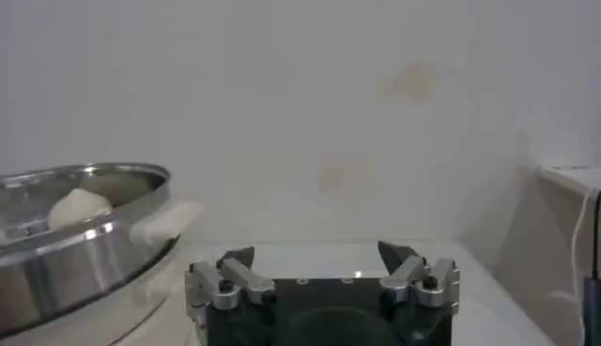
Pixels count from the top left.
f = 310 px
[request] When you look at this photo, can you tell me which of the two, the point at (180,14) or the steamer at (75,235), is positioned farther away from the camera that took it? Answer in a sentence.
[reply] The point at (180,14) is the more distant one.
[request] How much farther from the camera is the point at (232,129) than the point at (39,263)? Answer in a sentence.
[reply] The point at (232,129) sits 36.8 centimetres further back.
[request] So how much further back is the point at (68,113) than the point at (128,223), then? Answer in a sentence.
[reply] Depth difference is 30.5 centimetres.
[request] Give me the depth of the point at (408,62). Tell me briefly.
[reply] Roughly 55.5 centimetres.
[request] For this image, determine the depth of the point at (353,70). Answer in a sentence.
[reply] The point at (353,70) sits about 56.3 centimetres away.
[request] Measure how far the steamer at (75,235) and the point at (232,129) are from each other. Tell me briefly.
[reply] approx 38.2 centimetres
